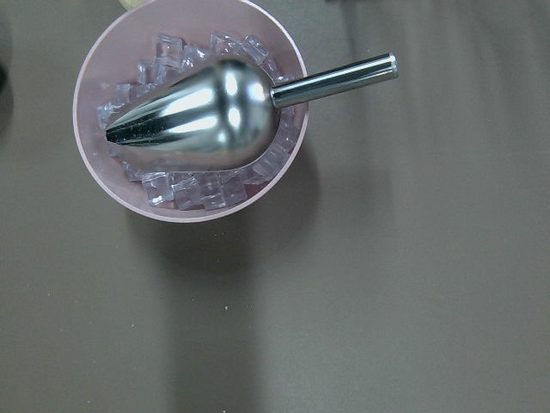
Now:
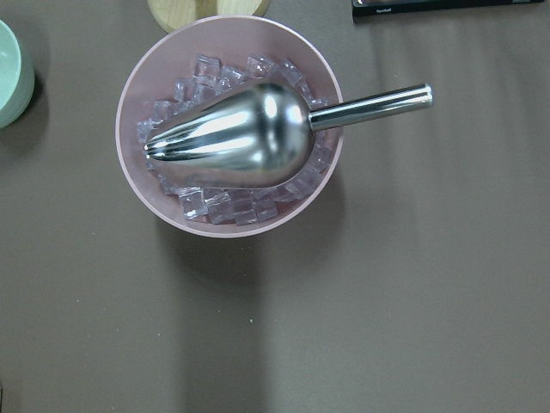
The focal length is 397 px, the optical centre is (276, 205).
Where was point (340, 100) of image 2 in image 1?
[305, 74]
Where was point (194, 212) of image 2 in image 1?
[160, 198]
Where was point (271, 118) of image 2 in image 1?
[231, 96]
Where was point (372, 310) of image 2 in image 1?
[350, 292]
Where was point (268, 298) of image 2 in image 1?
[244, 285]
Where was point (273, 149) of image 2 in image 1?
[236, 128]
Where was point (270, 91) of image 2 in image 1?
[230, 67]
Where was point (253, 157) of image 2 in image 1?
[216, 138]
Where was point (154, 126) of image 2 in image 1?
[114, 109]
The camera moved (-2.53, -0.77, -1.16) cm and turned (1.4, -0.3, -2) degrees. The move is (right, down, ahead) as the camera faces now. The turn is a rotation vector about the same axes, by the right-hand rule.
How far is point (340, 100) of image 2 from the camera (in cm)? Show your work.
Match in image 1: (305, 74)
Lens distortion: small
Without the rotation = (305, 74) rotated by (-1.4, 0.3, 2) degrees = (311, 86)
Disparity in x = 311 − 340 = -29 px
Pixels from centre = 311 − 276 = 35 px
Depth = (focal length × move right − pixels from centre × move ahead) / disparity = (397 × (-2.53) − 35 × (-1.16)) / (-29) = (-1004.41 − (-40.6)) / (-29) = -963.81 / (-29) = 33.2 cm
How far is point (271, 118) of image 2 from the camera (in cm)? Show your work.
Match in image 1: (231, 96)
Lens distortion: small
Without the rotation = (231, 96) rotated by (-1.4, 0.3, 2) degrees = (237, 105)
Disparity in x = 237 − 271 = -34 px
Pixels from centre = 237 − 276 = -39 px
Depth = (focal length × move right − pixels from centre × move ahead) / disparity = (397 × (-2.53) − (-39) × (-1.16)) / (-34) = (-1004.41 − 45.24) / (-34) = -1049.65 / (-34) = 30.9 cm
